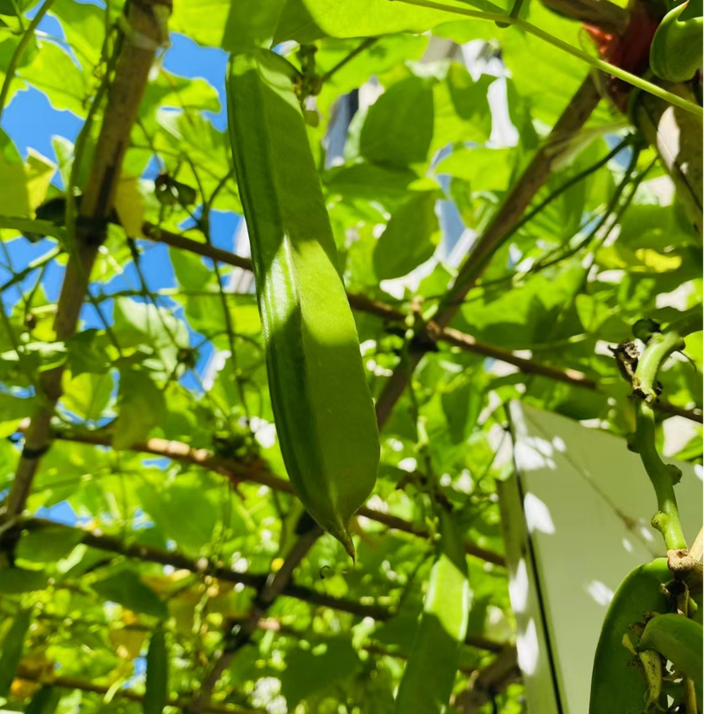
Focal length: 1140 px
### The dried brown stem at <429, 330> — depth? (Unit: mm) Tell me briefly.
Maybe 941 mm.

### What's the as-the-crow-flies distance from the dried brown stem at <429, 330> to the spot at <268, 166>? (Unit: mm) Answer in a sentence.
The distance is about 375 mm.

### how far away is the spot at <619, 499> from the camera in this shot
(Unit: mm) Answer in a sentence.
It's 775 mm away.

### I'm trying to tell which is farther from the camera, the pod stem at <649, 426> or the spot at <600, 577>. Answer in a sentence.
That would be the spot at <600, 577>.

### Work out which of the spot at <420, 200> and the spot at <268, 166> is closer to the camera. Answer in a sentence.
The spot at <268, 166> is closer to the camera.

